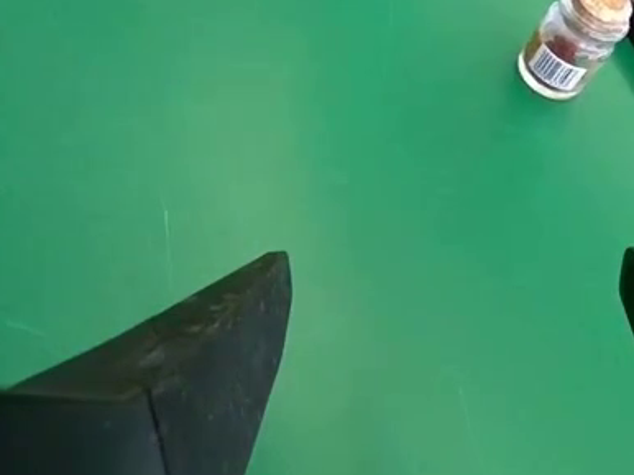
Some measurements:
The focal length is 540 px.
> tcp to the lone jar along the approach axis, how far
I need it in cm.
18.4 centimeters in the pointing direction.
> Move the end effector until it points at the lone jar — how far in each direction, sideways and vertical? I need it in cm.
Shift it 7.8 centimeters to the right and 2.9 centimeters up.
